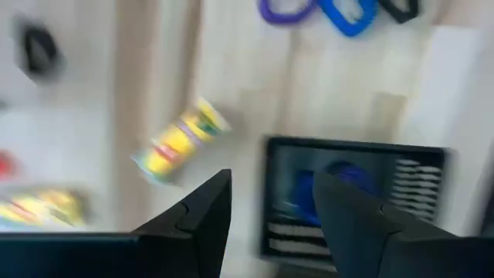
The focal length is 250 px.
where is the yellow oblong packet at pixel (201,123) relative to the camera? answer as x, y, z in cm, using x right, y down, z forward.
(-4.4, -1.7, 23.8)
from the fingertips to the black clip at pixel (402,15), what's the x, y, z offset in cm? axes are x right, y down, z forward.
(13.1, -13.4, 11.8)
